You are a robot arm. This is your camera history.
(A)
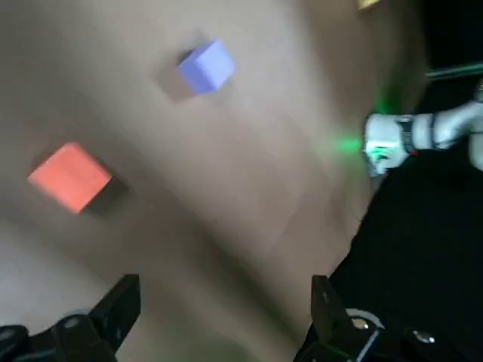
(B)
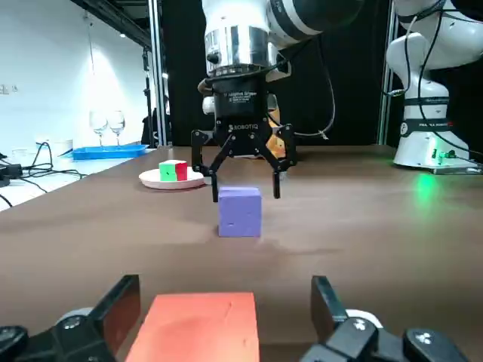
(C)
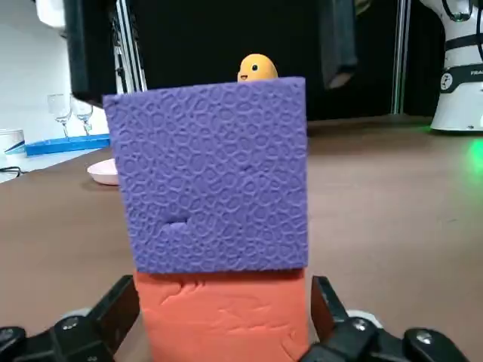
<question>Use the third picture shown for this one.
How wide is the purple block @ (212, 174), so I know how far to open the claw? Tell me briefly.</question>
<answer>Approximately 6.1 cm.</answer>
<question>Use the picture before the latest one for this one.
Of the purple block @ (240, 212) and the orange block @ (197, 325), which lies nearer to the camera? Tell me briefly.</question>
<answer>The nearer one is the orange block.</answer>
